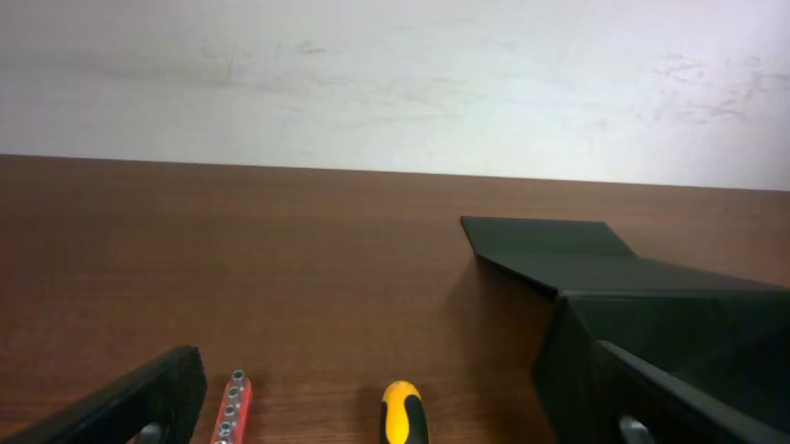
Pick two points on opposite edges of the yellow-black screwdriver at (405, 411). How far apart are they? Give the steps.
Actual size ~ 2.5 cm
Opposite edges: (383, 411), (424, 411)
Apparent size = 424 - 383 = 41 px
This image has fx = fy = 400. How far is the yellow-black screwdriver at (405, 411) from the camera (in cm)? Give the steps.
Depth = focal length * actual size / apparent size = 400 * 2.5 / 41 = 24.4 cm
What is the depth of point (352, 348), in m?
0.32
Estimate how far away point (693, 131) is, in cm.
66.1
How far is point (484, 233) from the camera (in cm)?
49.6
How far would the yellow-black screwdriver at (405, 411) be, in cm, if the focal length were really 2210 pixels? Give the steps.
Depth = focal length * actual size / apparent size = 2210 * 2.5 / 41 = 134.8 cm
